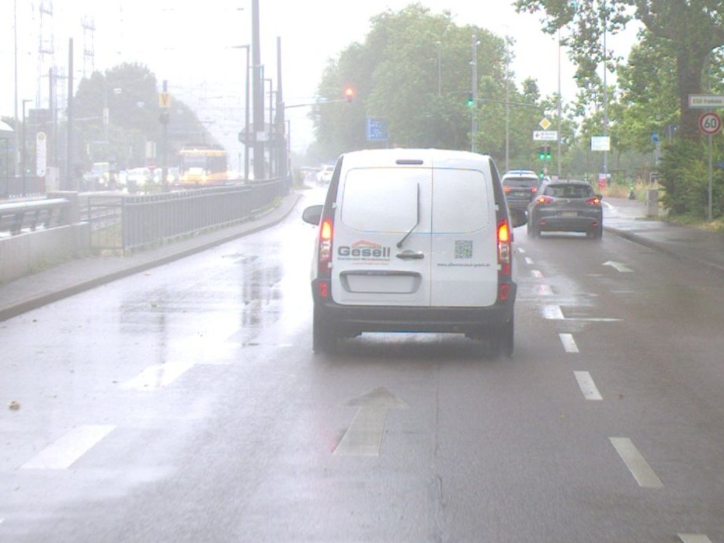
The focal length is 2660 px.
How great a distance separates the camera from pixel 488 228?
21841 mm

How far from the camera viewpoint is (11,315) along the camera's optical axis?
26287mm

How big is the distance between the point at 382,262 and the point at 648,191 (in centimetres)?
4912

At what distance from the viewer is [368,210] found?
71.8 feet

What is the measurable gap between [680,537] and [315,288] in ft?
35.6

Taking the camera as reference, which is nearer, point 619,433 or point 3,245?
point 619,433

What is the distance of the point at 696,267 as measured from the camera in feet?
187

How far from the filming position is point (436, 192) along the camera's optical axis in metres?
21.8

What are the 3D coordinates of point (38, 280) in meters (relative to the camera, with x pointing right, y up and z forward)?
(-3.93, -0.11, 32.44)

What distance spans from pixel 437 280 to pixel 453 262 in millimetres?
190

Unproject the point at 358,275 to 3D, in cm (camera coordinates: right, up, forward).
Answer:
(-3, -3, 2187)

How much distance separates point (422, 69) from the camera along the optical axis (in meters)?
21.8

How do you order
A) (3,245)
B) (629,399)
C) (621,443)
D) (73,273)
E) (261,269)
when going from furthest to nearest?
(73,273) > (3,245) > (261,269) > (629,399) > (621,443)

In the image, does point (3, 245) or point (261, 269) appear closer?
point (261, 269)

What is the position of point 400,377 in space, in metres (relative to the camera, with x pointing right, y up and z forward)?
(0.31, -0.86, 21.79)

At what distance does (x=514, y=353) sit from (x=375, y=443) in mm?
1391

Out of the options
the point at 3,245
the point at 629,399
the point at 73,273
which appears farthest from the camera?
the point at 73,273

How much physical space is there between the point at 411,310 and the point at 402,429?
3.21 feet

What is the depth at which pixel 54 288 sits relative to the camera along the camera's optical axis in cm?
3058

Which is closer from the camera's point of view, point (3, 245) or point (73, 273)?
point (3, 245)

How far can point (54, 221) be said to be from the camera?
37697 mm

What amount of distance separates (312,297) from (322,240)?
1.54 ft

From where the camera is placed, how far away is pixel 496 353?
22.4 m
